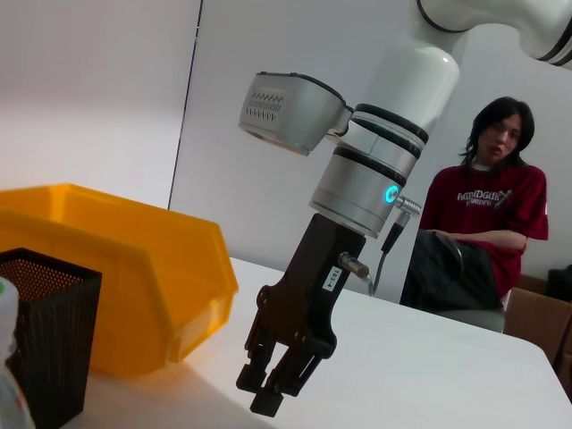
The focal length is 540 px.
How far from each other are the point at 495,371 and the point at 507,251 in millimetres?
1603

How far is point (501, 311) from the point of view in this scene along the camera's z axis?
2.086 metres

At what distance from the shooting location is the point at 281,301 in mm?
400

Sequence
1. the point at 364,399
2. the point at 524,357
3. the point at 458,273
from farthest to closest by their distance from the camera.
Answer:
the point at 458,273, the point at 524,357, the point at 364,399

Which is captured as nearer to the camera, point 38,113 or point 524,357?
point 38,113

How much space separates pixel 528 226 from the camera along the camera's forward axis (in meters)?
2.172

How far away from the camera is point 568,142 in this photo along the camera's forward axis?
107.29 inches

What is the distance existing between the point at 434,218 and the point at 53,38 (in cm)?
215.7

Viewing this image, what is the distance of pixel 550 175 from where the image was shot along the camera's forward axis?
2771 millimetres

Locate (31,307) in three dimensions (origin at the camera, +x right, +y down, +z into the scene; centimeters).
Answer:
(-14.6, 5.3, 32.2)

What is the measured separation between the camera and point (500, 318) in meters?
2.056

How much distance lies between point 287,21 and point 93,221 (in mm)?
430

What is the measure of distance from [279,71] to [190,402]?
0.539 m

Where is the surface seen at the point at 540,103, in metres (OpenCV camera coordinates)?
(1.282, -0.564, 2.714)

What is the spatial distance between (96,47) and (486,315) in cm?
180.1

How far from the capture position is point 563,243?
283.4 cm

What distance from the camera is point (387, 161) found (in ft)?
1.200

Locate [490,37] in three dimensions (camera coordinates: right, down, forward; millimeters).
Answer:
(1031, -882, 2701)

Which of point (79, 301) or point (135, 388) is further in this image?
point (135, 388)

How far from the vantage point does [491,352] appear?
0.697 meters

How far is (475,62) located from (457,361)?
2.428m

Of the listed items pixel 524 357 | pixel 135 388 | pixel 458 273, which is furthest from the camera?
pixel 458 273

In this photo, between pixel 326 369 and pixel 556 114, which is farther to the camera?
pixel 556 114
